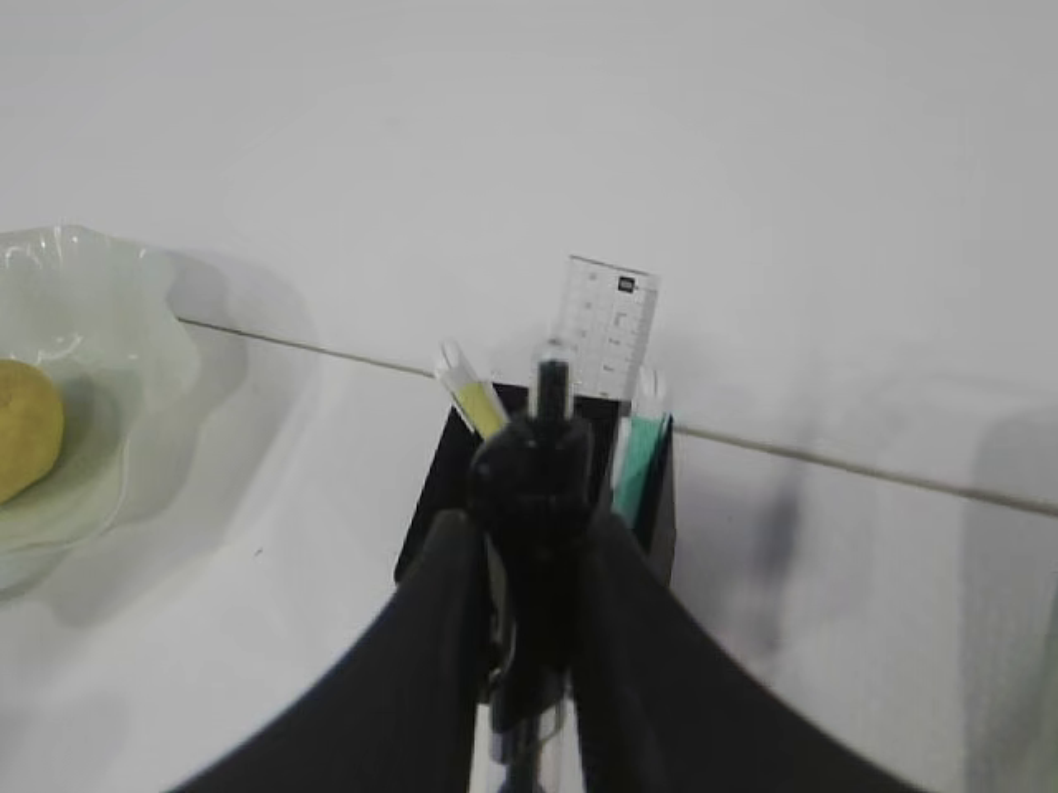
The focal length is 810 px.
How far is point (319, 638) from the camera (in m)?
0.344
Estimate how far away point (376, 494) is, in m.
0.379
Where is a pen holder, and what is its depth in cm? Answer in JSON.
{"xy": [447, 479], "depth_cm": 26.7}
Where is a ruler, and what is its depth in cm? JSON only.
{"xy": [607, 301], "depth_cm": 25.2}
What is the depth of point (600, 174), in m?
0.474
